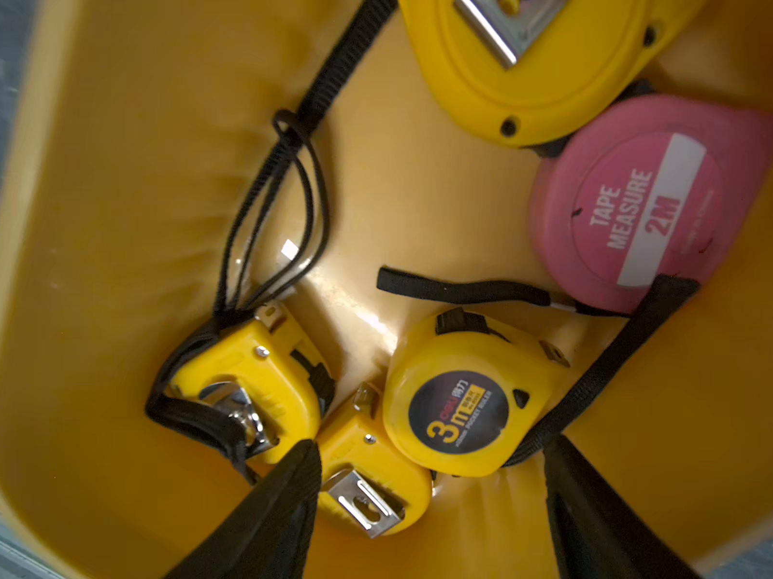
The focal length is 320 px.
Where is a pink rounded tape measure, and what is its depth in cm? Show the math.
Location: (643, 198)
Endpoints: (563, 152), (736, 234)
Size in pixels = sqrt((736 - 563)**2 + (234 - 152)**2) = 191 px
True size ~ 6.1 cm
Depth = focal length * true size / size in pixels = 320 * 6.1 / 191 = 10.2 cm
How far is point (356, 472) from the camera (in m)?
0.134
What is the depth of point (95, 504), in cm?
10.9
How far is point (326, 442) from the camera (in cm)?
13.3
